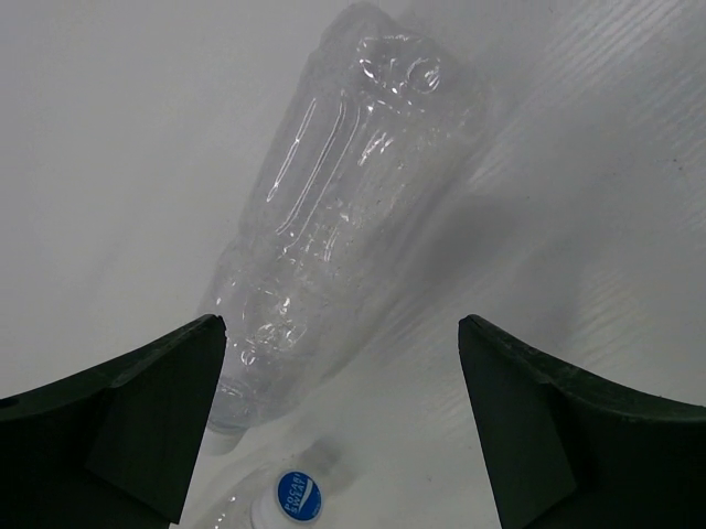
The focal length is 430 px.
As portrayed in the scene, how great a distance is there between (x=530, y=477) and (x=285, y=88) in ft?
0.597

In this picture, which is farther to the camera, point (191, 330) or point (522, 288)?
point (522, 288)

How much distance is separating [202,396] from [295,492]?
11.5cm

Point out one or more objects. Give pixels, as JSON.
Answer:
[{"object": "clear bottle", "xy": [332, 220]}]

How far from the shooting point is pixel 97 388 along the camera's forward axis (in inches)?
3.20

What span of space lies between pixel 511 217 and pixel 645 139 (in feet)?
0.172

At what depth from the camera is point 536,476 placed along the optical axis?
0.277 ft

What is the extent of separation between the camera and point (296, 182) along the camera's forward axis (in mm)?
208

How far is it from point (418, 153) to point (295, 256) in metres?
0.079

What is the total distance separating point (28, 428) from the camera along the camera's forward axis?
0.200 ft

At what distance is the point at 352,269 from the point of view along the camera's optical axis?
208 mm

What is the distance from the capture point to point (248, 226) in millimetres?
225

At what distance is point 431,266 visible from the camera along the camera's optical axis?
7.60 inches

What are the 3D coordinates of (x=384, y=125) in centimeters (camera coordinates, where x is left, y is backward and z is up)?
(-1.2, -18.5, 6.3)

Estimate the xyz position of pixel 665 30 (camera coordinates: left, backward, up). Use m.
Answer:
(-0.103, -0.142, 0.080)

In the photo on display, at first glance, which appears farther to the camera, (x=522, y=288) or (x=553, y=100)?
(x=522, y=288)

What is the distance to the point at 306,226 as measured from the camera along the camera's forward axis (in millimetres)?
212
